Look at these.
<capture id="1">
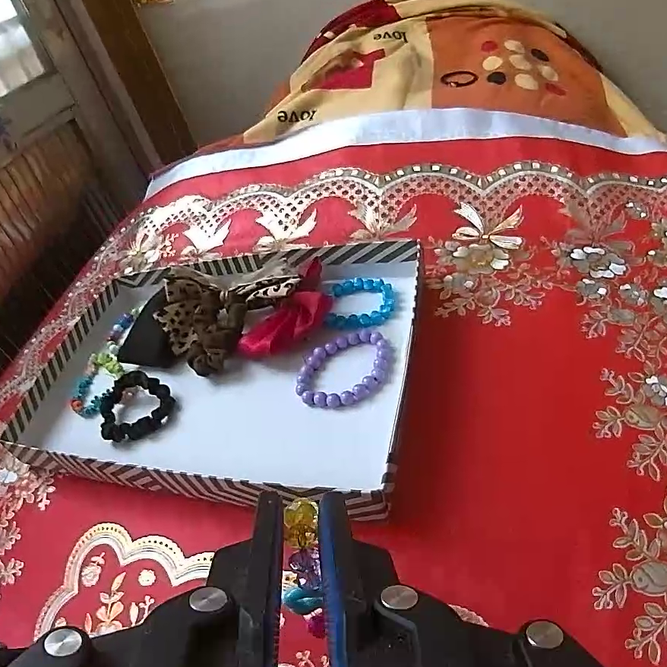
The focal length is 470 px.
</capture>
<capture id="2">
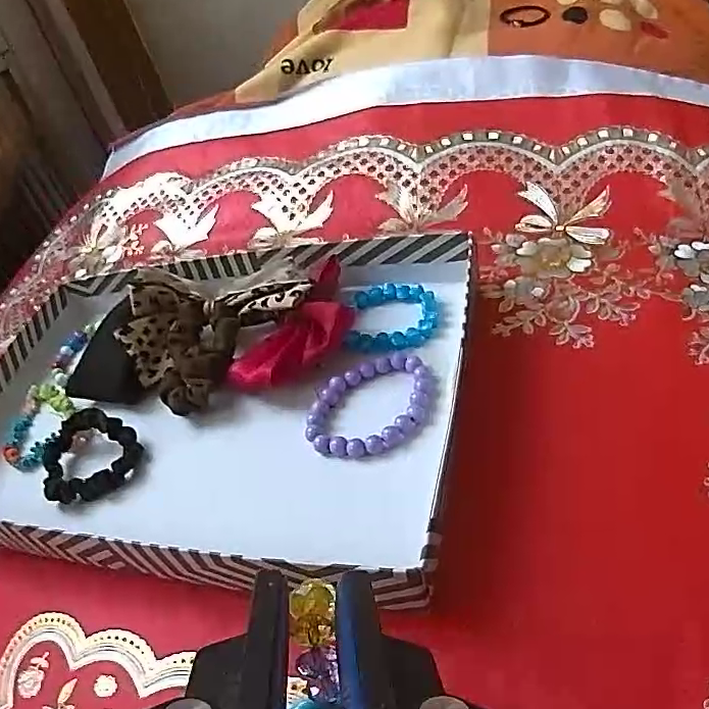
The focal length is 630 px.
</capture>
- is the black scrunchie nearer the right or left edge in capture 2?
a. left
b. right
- a.
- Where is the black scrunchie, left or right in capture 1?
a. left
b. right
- a.
